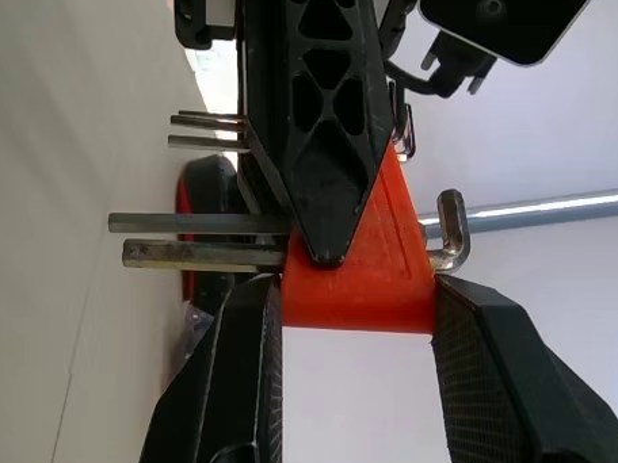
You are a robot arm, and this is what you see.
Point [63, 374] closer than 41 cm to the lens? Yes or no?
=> yes
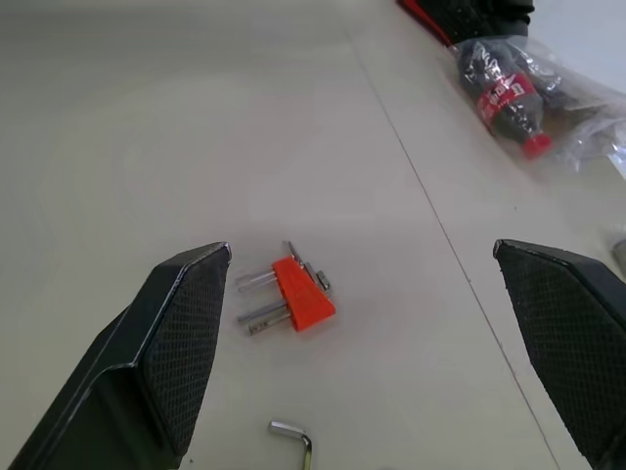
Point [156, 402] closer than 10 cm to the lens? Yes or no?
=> yes
